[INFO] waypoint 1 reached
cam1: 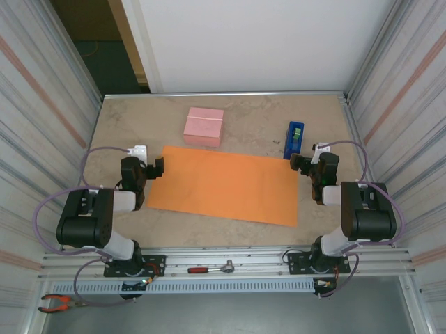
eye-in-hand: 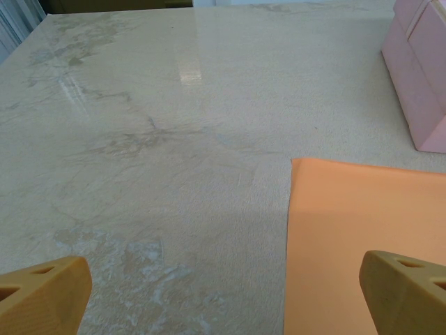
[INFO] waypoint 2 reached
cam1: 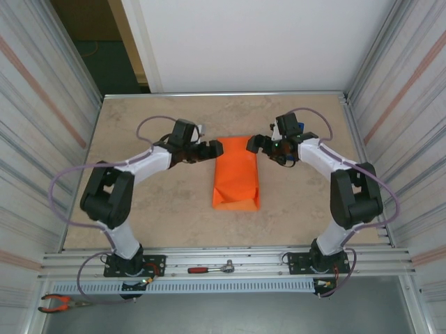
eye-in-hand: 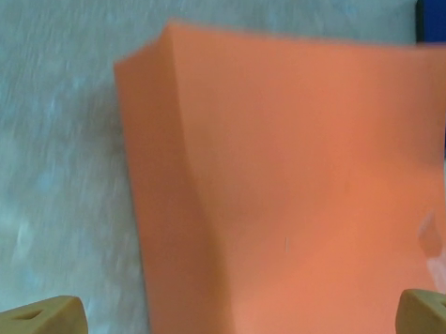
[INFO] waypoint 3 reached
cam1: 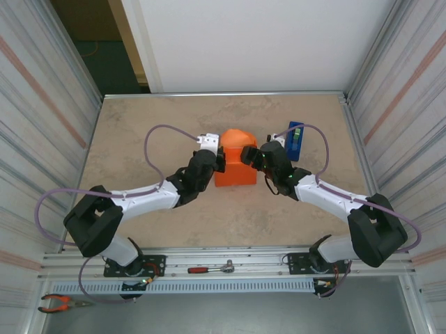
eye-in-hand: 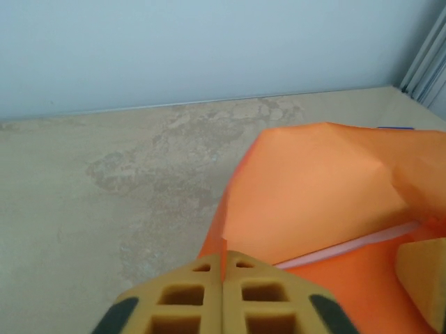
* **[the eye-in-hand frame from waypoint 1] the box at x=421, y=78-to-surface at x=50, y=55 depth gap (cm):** 12.1
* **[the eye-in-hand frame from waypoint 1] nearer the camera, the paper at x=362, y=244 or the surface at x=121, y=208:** paper at x=362, y=244
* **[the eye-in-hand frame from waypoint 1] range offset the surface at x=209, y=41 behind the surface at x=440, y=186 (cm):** 13.7
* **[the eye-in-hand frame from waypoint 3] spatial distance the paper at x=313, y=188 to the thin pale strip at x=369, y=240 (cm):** 4.4
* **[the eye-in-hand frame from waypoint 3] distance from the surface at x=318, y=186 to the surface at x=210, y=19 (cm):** 45.0
